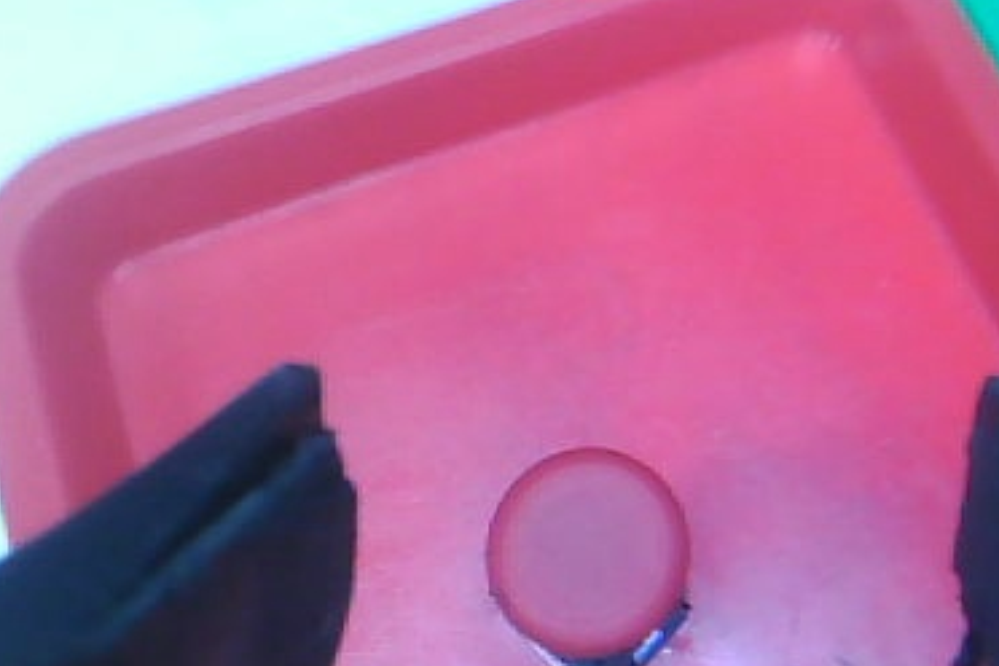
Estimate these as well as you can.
(1) From the point of view of a person staring straight into this camera, is the red tray seen at column 715, row 210 toward their left or right?
Solution: left
(2) Scanning the photo from its left edge to its right, does the centre come after or before the red tray seen at column 715, row 210?
Solution: before
